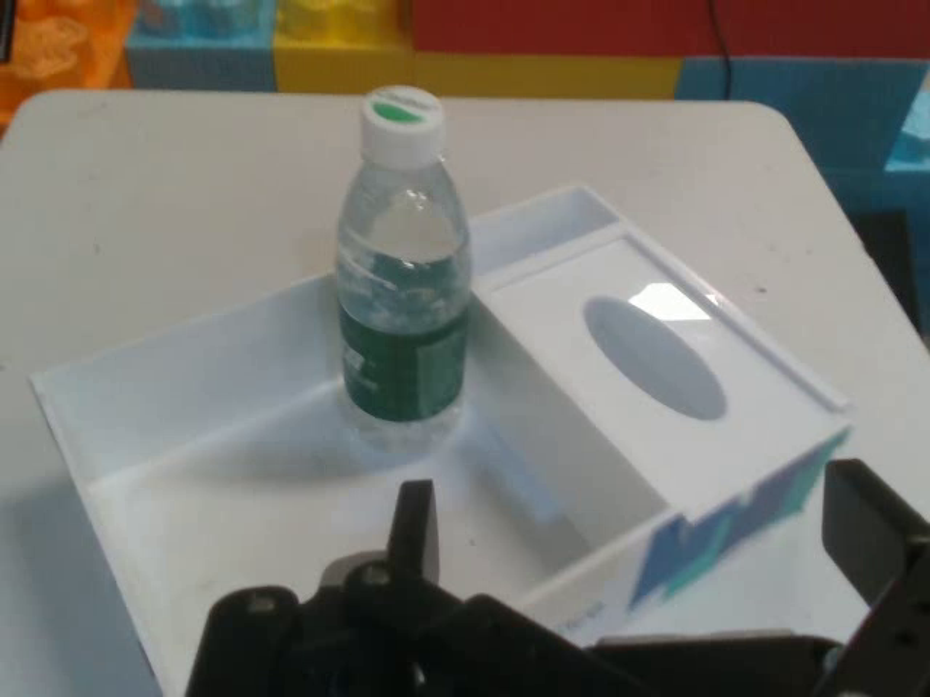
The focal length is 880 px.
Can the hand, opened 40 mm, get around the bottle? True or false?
false
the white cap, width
roughly 31 mm
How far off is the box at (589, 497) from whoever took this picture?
roughly 401 mm
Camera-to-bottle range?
roughly 359 mm
